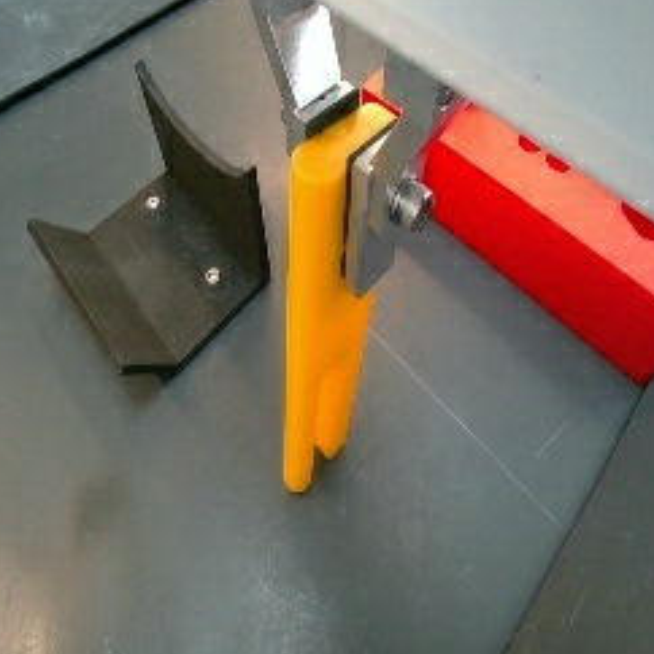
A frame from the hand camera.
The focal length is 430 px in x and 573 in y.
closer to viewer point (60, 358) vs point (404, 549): point (404, 549)
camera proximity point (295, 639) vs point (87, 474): point (295, 639)
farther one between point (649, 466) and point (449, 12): point (649, 466)
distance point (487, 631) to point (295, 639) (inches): 3.7
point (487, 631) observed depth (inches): 8.0
